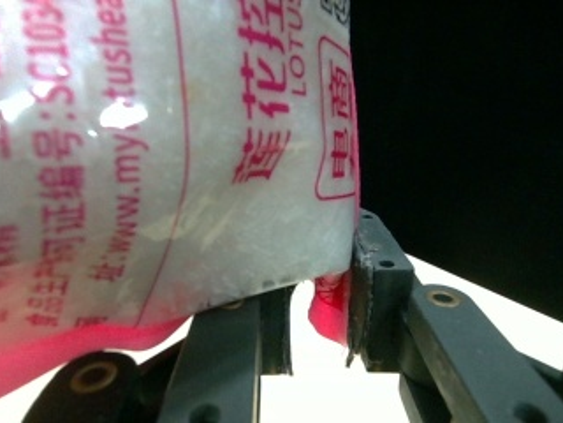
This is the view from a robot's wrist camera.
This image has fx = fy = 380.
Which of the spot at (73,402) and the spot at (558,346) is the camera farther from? spot at (558,346)
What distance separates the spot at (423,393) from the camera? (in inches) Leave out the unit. 2.7
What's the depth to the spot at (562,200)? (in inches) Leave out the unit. 12.1
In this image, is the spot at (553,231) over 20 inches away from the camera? No
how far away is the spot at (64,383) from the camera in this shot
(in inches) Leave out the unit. 2.1
